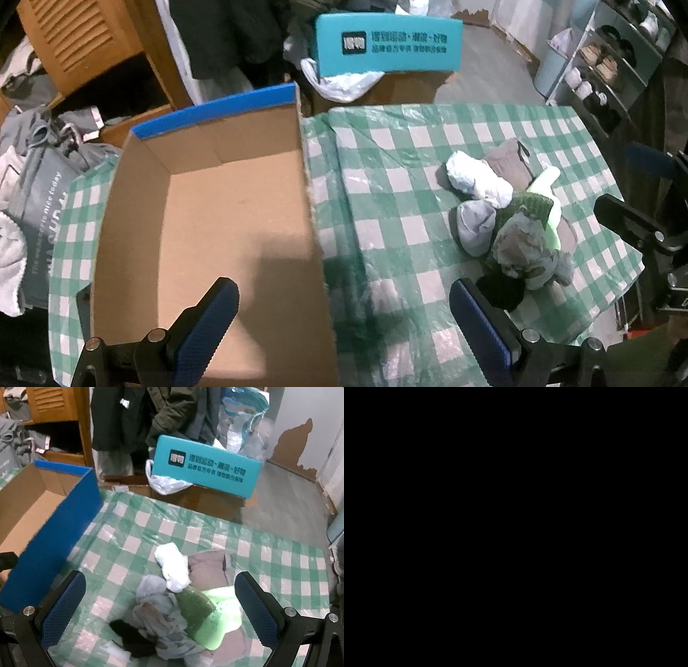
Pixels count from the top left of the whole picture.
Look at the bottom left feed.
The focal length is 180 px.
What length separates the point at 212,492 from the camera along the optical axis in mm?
597

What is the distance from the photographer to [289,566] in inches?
13.80

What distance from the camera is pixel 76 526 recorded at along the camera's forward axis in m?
0.322

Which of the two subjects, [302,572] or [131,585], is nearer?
[131,585]

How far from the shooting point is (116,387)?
45.9cm

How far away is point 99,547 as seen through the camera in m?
0.327

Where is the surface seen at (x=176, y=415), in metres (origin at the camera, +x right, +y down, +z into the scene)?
(0.017, -0.331, 0.460)

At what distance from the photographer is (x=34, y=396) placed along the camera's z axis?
0.533 meters

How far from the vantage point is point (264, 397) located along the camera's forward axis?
35.6 cm

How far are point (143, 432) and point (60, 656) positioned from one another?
69.5cm

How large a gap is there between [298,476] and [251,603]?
6.065 feet

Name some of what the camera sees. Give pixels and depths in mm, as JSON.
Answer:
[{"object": "bench", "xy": [270, 567], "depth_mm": 353}]

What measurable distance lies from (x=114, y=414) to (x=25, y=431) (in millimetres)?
718

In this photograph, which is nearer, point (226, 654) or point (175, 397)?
point (226, 654)

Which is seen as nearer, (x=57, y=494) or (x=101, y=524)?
(x=101, y=524)

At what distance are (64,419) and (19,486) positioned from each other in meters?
0.532

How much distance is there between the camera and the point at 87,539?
1.113ft

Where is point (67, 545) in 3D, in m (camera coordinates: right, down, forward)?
(-0.201, 0.036, 0.302)
